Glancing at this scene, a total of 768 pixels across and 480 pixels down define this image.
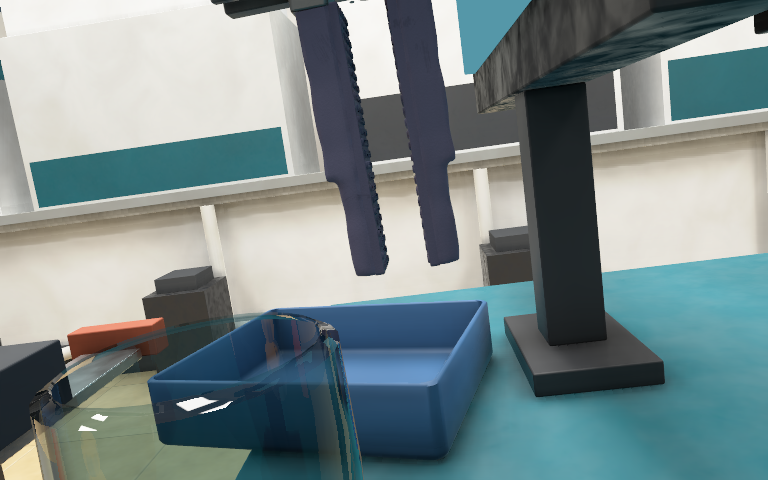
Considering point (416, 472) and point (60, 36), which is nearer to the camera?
point (416, 472)

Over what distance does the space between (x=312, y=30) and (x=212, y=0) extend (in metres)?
0.043

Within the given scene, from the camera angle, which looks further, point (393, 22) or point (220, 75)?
point (220, 75)

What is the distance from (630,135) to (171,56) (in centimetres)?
232.8

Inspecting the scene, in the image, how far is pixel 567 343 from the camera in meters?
0.506

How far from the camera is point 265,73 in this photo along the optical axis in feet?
9.817

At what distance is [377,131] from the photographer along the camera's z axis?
9.861 ft

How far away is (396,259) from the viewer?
10.079 ft

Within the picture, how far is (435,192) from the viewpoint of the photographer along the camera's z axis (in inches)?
8.20

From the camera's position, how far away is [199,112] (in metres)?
3.041

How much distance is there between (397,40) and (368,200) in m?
0.057

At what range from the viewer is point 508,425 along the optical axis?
1.380 feet

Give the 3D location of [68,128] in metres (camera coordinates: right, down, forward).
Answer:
(-1.675, -0.592, 3.093)

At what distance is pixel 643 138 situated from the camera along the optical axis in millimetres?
2784

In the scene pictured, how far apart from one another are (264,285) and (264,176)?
583 mm

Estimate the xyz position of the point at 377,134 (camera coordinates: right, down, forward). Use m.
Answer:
(-0.034, -0.545, 3.008)

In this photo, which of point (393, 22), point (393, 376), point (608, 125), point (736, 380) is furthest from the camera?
point (608, 125)

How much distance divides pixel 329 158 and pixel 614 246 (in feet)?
9.973

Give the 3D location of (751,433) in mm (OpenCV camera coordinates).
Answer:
(232, 122, 368)

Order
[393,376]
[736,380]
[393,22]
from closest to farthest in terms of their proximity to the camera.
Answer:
[393,22] → [736,380] → [393,376]

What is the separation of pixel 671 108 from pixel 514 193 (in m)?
0.876

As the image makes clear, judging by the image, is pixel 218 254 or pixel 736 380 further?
pixel 218 254

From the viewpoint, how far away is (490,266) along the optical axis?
2595 mm
